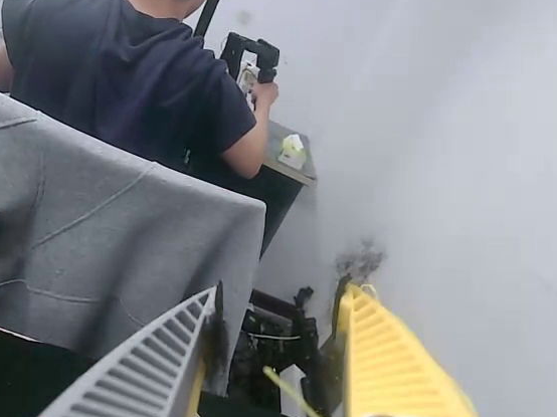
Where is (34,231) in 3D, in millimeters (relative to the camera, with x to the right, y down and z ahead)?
(-371, 35, 687)

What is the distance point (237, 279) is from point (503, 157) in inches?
34.74

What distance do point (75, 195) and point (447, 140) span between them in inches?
48.79

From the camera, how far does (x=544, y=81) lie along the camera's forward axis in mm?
1222

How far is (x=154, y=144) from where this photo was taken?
3.124 ft

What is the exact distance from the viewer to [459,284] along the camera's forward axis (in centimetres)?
118.3

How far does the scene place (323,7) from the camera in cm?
220.6

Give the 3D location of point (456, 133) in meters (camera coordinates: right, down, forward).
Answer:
(0.580, -0.245, 1.503)

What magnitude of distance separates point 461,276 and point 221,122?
73.0 centimetres

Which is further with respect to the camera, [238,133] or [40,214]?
[238,133]

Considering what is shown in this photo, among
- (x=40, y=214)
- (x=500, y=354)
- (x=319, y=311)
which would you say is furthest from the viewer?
(x=319, y=311)

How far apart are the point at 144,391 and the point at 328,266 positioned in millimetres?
1889

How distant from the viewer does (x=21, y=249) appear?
0.706 metres

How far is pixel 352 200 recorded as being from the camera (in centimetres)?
200.4

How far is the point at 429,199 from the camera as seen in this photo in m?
1.480

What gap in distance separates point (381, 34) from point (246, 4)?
66.4 centimetres

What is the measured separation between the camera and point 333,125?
2.398 m

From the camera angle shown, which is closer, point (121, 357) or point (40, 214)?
point (121, 357)

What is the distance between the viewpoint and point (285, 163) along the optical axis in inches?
75.08

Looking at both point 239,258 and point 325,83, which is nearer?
point 239,258

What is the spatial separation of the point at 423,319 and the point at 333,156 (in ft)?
4.028

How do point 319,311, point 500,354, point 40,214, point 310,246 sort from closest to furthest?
point 40,214 → point 500,354 → point 319,311 → point 310,246

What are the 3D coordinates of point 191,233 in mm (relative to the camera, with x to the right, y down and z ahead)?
(-132, 38, 686)
